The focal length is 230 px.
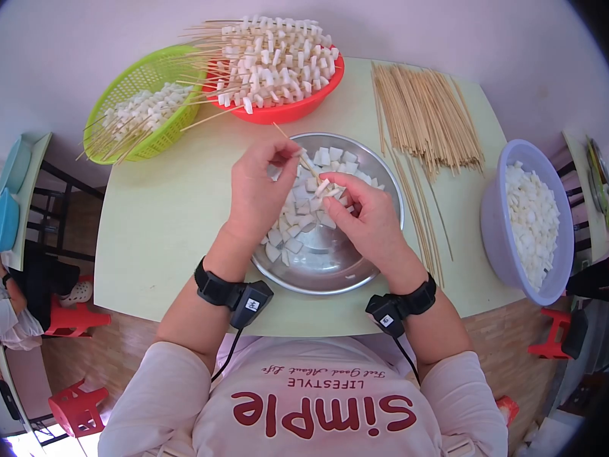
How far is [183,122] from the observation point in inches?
13.96

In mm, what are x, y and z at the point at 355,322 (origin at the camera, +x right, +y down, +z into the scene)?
(80, 142, 329)

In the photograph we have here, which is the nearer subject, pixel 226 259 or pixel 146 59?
pixel 226 259

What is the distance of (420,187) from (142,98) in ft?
1.918

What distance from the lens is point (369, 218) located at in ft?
0.837

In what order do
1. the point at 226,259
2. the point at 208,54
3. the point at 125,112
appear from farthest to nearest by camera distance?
the point at 208,54, the point at 125,112, the point at 226,259

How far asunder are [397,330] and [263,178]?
26.3 centimetres

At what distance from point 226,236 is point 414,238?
0.290 metres

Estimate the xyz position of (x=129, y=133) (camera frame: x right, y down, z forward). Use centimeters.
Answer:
(-32.0, -17.5, 31.3)

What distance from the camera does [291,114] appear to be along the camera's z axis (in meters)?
0.341

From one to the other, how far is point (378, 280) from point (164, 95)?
0.501 metres

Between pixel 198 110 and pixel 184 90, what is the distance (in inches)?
2.21

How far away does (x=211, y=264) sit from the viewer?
0.875 ft

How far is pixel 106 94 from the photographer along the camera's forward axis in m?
0.314

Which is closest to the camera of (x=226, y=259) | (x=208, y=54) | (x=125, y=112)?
(x=226, y=259)

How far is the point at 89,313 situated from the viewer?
0.774 m

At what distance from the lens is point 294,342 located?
1.289ft

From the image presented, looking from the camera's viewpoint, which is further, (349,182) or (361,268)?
(361,268)

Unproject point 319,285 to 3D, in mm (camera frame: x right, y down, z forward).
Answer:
(21, 79, 317)

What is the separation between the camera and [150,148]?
0.337 m

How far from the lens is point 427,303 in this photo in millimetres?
258

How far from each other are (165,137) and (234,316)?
325mm

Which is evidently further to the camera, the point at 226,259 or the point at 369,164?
the point at 369,164
